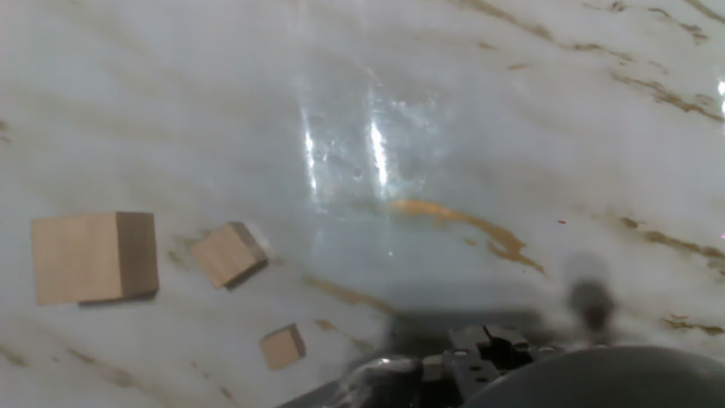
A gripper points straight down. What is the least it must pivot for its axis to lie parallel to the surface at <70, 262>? 88 deg
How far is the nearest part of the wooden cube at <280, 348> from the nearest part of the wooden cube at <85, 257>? 3 inches
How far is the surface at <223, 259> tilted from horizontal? 3 deg
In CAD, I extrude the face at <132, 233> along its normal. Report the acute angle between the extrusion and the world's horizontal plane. 2 deg
